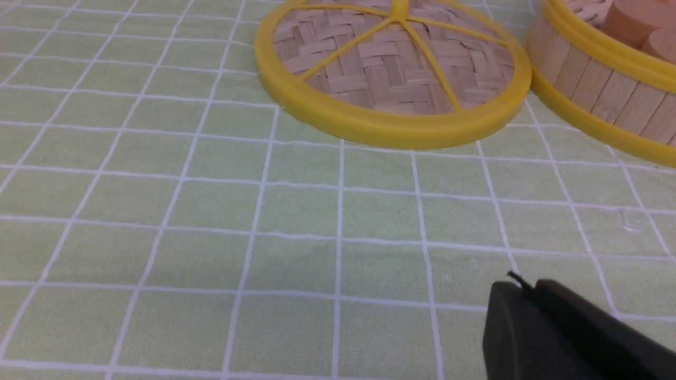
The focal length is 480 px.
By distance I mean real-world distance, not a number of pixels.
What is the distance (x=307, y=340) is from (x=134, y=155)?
0.533 ft

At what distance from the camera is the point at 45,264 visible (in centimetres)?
23.4

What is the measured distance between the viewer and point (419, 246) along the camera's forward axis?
0.862ft

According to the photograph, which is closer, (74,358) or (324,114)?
(74,358)

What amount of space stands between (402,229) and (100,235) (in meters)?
0.161

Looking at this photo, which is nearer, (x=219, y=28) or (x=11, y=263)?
(x=11, y=263)

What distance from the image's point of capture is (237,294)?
0.758 ft

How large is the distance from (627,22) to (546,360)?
0.339m

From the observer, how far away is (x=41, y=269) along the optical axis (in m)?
0.231

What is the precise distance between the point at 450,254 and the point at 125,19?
340mm

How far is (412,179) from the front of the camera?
300 mm

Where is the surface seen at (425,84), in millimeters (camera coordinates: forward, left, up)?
(339, -60, 80)

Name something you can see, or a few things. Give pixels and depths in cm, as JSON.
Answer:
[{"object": "lid", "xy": [393, 79], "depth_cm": 33.9}]

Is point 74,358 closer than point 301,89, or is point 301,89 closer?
point 74,358

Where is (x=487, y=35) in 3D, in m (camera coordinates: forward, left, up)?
(0.399, -0.122, 0.134)

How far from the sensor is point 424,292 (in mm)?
242

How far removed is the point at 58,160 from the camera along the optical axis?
285 millimetres

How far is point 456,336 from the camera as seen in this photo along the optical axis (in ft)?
0.742
